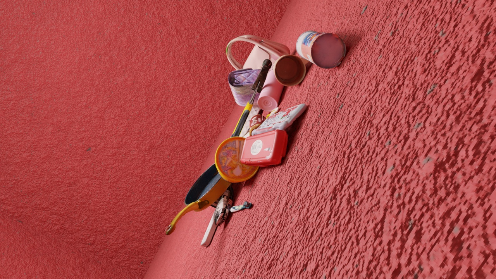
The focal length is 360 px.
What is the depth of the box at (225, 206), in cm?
102.7
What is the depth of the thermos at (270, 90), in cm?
116.3
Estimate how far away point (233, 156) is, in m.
0.908
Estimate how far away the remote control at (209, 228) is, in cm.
109.7
